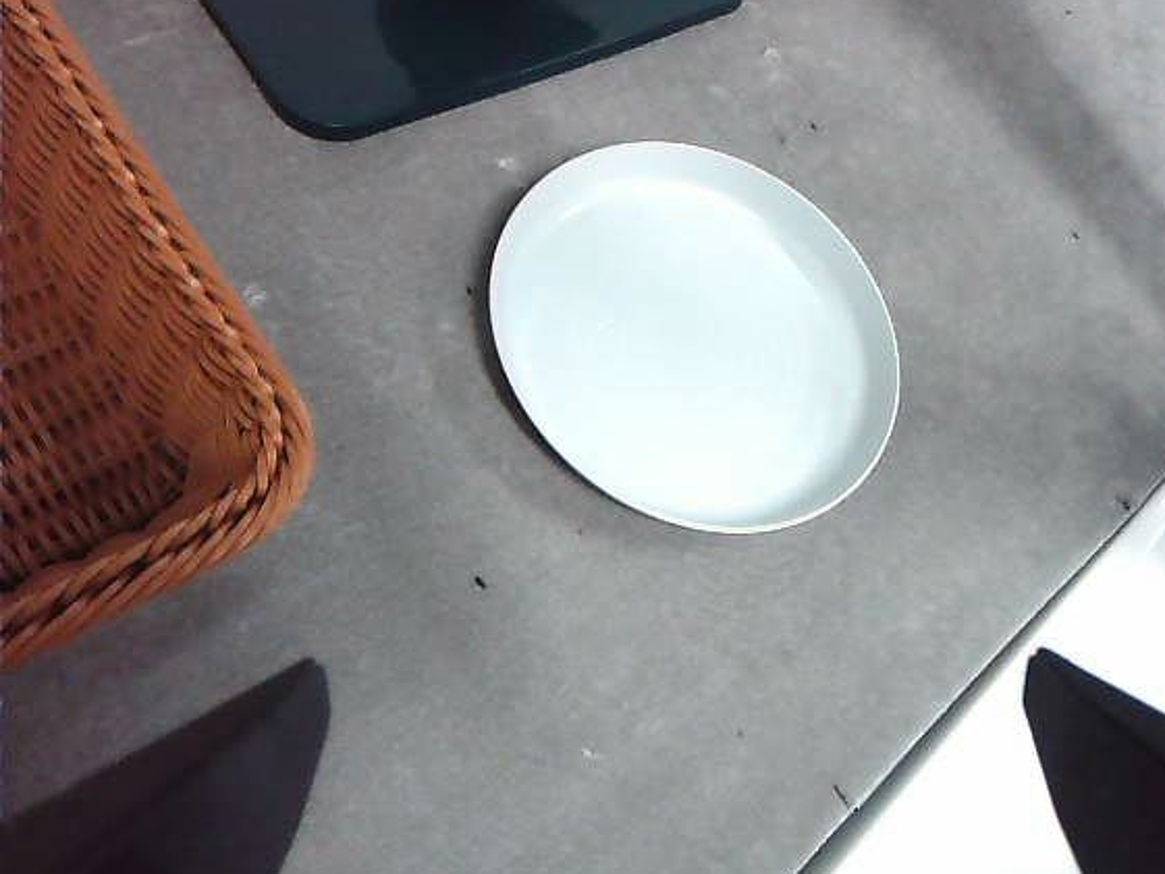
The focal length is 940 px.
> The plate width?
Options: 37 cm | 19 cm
19 cm
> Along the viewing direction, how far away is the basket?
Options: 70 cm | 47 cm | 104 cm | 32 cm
32 cm
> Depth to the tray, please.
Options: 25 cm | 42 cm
42 cm
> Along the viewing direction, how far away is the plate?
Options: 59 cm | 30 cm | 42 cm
42 cm
